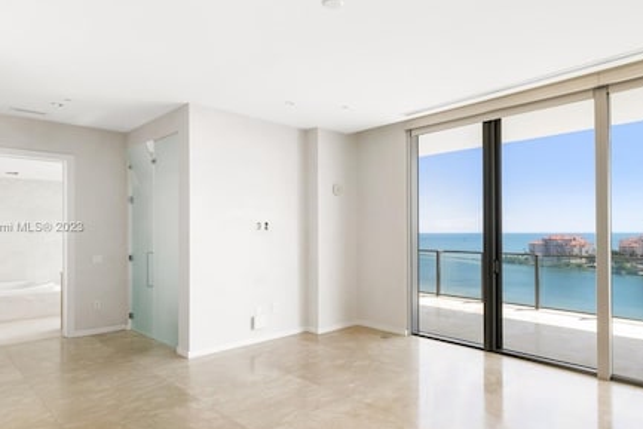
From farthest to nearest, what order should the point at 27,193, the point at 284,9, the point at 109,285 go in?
the point at 27,193 > the point at 109,285 > the point at 284,9

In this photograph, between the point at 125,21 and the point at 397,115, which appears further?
the point at 397,115

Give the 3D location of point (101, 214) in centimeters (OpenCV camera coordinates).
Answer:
(-315, 1, 625)

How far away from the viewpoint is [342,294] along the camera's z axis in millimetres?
5988

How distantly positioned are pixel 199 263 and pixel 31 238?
21.5ft

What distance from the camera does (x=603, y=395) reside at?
3.15 metres

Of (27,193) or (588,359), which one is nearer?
(588,359)

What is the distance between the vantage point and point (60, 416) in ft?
11.1

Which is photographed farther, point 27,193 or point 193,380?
point 27,193

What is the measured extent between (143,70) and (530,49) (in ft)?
11.2

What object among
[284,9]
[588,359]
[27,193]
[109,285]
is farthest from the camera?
[27,193]

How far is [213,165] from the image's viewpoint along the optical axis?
16.5 feet

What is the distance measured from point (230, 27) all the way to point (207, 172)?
2.26 metres

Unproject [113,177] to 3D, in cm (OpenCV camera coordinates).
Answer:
(-304, -54, 639)

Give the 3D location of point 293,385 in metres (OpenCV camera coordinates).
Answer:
(-0.25, 1.62, 3.78)

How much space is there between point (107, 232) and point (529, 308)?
6.74 metres

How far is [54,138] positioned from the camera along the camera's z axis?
5998mm

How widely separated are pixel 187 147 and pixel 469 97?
129 inches

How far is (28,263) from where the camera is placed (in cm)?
925

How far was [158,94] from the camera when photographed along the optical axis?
460cm

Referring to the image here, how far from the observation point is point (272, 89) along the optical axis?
4.33 meters

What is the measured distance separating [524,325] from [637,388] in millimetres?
2237

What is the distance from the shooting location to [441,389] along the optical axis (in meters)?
3.48
